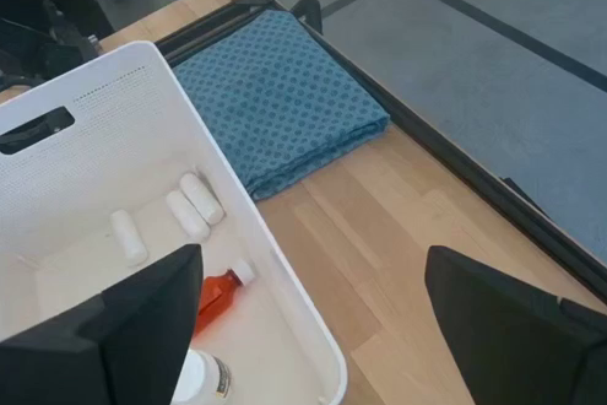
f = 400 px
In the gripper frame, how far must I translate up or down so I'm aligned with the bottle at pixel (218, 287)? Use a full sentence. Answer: In the gripper frame, the bottle at pixel (218, 287)'s up/down displacement from the approach line is 195 mm down.
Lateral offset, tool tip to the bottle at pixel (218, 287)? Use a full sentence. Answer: With respect to the gripper tips, the lateral displacement of the bottle at pixel (218, 287) is 72 mm to the left.
